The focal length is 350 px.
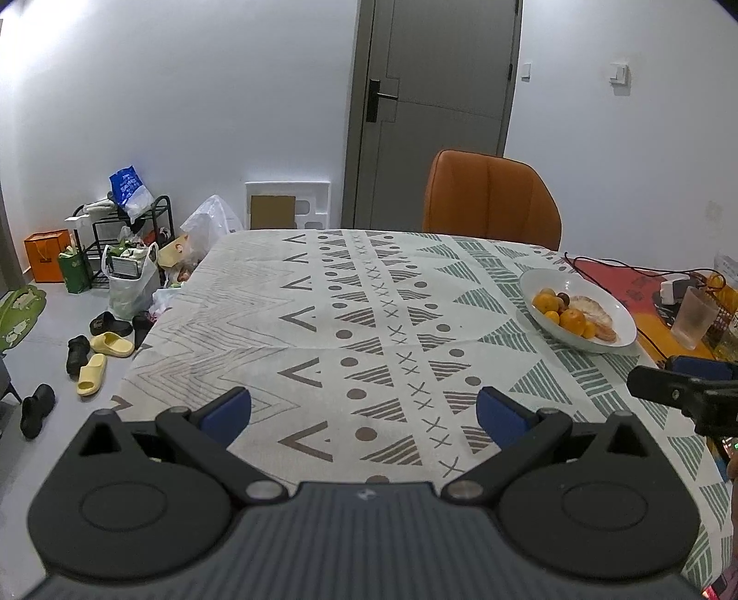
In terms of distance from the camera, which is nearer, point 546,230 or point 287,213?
point 546,230

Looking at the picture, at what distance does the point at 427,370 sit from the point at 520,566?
1.063 ft

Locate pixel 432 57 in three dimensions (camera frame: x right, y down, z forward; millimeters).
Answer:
(349, -1307, 1415)

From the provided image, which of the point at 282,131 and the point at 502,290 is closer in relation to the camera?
the point at 502,290

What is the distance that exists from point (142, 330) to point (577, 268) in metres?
1.751

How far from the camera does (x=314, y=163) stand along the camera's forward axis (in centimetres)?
169.0

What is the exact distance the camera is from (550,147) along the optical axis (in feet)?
4.312

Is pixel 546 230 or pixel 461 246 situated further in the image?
pixel 546 230

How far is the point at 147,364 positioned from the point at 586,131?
1.565 meters

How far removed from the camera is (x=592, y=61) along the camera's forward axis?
2.901ft

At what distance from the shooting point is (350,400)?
312mm

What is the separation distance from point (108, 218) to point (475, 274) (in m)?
1.958

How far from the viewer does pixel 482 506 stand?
0.055 meters

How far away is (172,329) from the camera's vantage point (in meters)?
0.365

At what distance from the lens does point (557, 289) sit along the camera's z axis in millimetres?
510

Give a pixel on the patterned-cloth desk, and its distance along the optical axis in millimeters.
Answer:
(323, 323), 403 millimeters

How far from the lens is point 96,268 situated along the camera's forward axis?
5.644 feet

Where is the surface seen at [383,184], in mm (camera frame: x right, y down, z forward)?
(98, -674, 1790)
